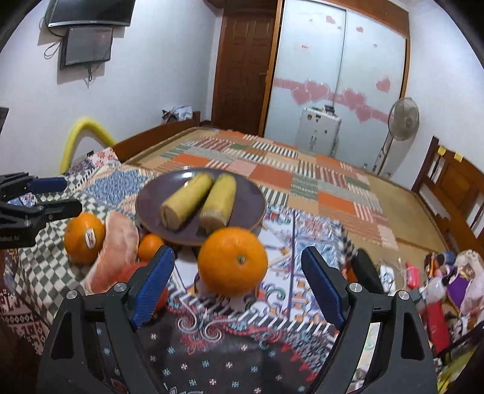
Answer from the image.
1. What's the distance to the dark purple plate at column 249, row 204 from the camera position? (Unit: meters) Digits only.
0.281
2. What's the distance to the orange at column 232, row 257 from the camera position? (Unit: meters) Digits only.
0.152
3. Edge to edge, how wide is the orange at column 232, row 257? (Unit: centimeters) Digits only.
6.3
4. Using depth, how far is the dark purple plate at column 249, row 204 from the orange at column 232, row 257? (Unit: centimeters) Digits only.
13.8
